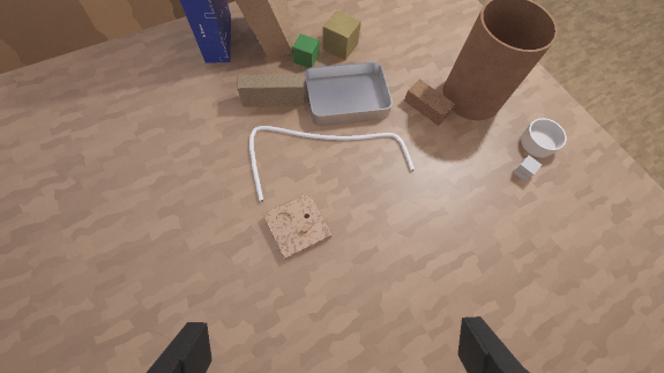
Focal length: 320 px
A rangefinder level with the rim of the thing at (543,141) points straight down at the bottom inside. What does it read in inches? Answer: approx. 0.8 in
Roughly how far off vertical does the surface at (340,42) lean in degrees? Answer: approx. 1 deg
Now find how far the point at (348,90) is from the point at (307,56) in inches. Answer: approx. 3.3 in
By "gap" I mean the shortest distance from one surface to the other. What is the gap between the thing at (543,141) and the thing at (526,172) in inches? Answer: approx. 0.9 in
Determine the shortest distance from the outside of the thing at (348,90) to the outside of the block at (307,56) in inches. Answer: approx. 0.8 in
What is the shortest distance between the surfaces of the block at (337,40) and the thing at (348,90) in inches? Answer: approx. 1.2 in
